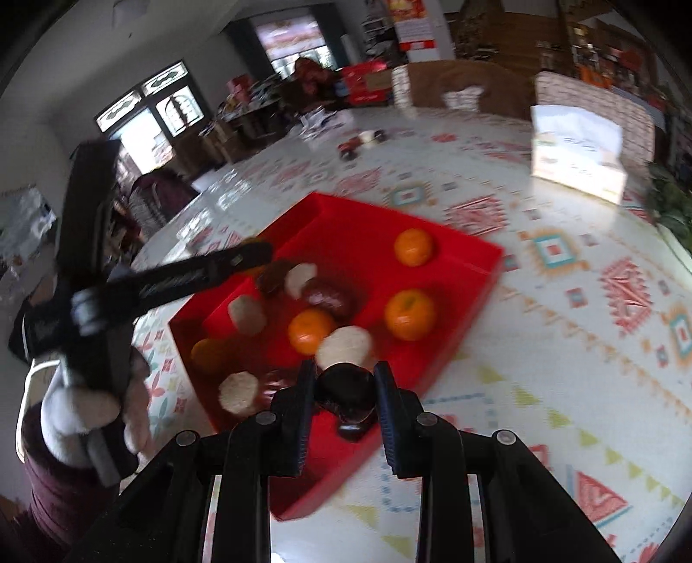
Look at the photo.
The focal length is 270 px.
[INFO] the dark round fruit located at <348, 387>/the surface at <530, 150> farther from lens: The surface at <530, 150>
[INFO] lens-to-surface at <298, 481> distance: 14.4 centimetres
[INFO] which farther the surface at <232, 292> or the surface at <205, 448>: The surface at <232, 292>
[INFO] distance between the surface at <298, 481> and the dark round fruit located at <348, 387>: 10.1 centimetres
